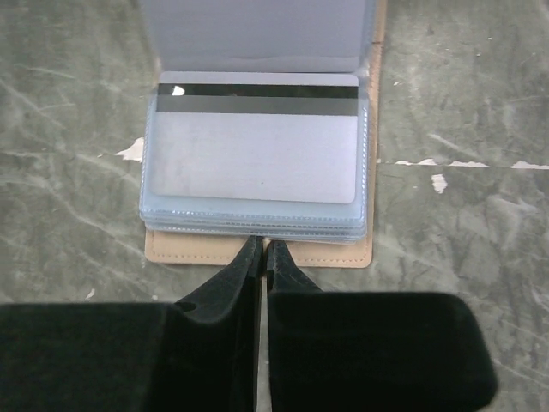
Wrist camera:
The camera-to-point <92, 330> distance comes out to 3.2 centimetres.
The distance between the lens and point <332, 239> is 14.5 centimetres.
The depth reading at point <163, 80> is 14.3 centimetres.
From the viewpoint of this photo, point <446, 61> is 15.3 centimetres away.
